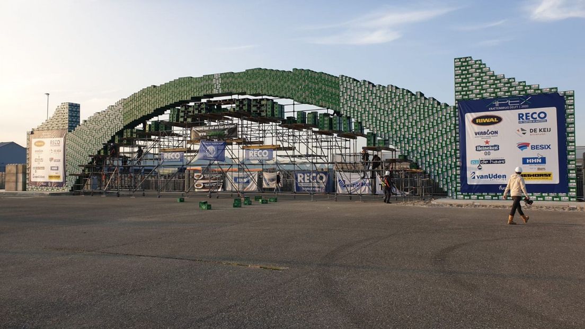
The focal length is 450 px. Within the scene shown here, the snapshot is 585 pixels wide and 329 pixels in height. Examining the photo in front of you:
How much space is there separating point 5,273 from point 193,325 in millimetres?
4091

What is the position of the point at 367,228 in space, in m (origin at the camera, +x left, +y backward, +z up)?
(-1.96, -11.70, -1.67)

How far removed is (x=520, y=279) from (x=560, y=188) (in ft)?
53.2

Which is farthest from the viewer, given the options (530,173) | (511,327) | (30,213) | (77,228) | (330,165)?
(330,165)

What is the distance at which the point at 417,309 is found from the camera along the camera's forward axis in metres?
4.83

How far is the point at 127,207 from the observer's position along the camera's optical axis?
19969 mm

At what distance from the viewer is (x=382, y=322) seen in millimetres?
4395

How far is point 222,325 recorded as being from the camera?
4.35 metres

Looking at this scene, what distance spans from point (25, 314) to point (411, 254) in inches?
232

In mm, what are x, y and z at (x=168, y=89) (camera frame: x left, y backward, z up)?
(9124, -32875, 5466)

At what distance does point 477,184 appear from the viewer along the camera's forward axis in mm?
21406

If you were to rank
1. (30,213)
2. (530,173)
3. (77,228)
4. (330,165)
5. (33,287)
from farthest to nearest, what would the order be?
1. (330,165)
2. (530,173)
3. (30,213)
4. (77,228)
5. (33,287)

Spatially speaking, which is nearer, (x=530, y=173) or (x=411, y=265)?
(x=411, y=265)

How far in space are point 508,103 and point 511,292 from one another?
1764cm

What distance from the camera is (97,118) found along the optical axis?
36469 mm

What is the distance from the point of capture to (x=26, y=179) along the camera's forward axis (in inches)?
1496

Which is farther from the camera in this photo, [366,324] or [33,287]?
[33,287]

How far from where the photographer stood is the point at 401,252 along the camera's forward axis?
8234 mm

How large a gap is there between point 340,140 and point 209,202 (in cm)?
1186

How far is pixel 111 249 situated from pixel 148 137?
28.6m

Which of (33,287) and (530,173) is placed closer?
(33,287)

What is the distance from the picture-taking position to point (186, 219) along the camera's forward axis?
1443 cm

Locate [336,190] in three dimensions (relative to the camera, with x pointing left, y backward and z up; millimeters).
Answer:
(-2733, -27656, -1587)
